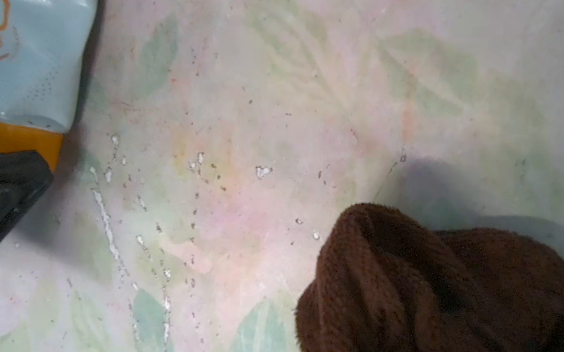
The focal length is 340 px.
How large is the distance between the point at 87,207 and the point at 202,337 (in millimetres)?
84

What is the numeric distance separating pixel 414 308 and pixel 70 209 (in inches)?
7.00

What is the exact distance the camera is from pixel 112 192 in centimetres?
17.9

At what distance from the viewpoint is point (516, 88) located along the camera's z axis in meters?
0.10

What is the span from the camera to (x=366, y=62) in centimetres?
11.8

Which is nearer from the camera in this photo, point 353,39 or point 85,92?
point 353,39

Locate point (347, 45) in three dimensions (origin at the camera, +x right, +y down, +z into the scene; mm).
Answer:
(24, -43, 121)

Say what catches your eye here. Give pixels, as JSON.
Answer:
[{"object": "brown cloth", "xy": [461, 324]}]

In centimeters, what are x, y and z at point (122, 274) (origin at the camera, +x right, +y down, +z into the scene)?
(-7.3, 4.4, 17.8)

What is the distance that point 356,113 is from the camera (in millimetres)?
120

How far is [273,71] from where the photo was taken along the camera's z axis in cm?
13.6

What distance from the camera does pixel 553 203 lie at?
0.09m

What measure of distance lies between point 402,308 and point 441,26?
0.08 metres

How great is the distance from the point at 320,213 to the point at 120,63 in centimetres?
11.5

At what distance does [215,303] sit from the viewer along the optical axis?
0.15m

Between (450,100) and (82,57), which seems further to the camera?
(82,57)

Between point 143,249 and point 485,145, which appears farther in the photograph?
point 143,249

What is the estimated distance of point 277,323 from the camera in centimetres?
13.8
